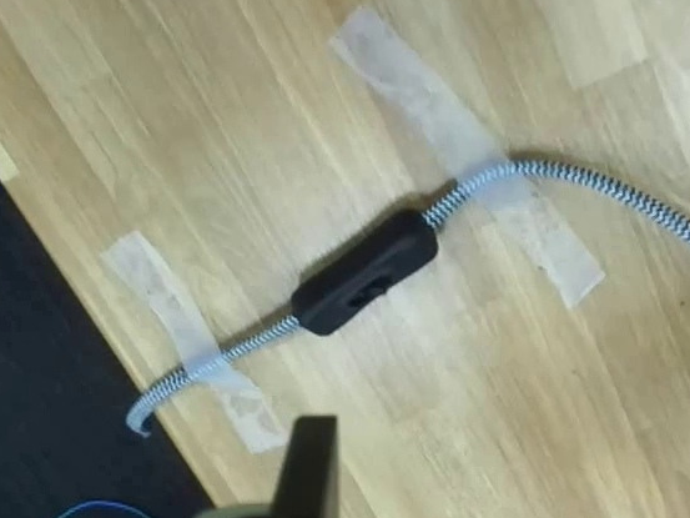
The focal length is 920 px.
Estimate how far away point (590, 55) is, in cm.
30.2
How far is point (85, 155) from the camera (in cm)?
33.5
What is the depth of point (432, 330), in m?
0.354
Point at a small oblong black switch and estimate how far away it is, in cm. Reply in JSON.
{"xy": [391, 252], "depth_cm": 31.7}
